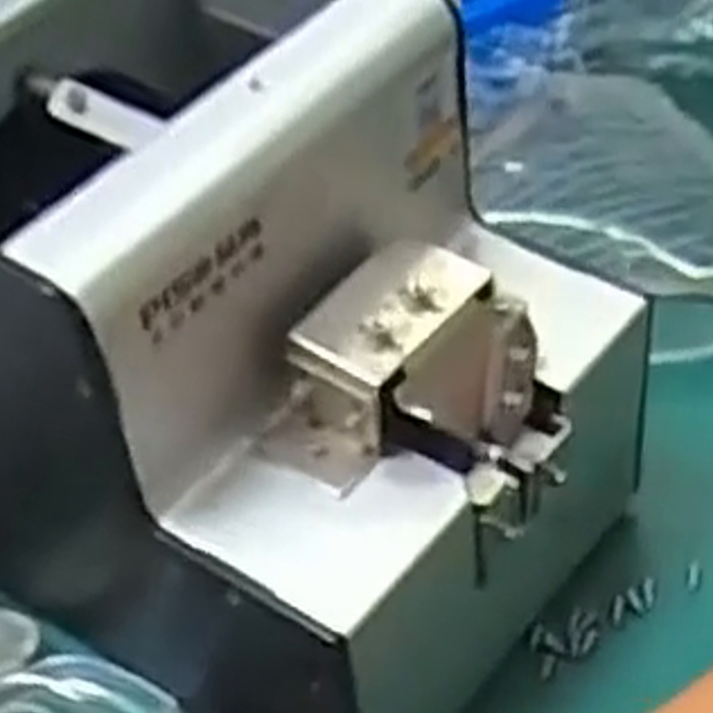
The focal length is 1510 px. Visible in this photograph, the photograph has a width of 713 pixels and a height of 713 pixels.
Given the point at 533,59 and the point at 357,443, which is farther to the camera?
the point at 533,59

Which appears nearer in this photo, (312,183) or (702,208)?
(312,183)

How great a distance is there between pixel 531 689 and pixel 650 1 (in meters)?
0.261

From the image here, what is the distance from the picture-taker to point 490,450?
0.347 m

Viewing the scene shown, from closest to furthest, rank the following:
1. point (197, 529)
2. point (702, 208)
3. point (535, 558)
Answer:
point (197, 529)
point (535, 558)
point (702, 208)

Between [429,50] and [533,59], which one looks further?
[533,59]

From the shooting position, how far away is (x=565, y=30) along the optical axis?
517 mm

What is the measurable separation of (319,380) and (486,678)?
0.332ft

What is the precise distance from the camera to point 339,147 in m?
0.341

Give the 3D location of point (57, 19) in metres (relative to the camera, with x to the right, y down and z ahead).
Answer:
(-0.071, -0.081, 0.374)

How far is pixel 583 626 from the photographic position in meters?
0.397

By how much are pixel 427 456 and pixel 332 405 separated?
0.024m

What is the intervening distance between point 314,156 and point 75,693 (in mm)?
153

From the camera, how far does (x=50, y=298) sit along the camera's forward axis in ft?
0.967

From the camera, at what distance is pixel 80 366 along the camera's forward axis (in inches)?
11.97

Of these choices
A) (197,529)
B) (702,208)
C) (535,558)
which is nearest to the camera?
(197,529)

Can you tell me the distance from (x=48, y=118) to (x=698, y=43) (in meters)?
0.277

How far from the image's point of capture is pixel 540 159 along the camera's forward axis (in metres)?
0.501

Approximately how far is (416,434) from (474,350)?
0.92 inches

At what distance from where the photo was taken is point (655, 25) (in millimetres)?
544

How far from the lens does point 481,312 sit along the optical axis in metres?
0.343

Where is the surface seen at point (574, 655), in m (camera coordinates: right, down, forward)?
(0.058, 0.079, 0.394)

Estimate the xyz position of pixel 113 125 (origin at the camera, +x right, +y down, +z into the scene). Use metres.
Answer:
(-0.056, -0.053, 0.360)
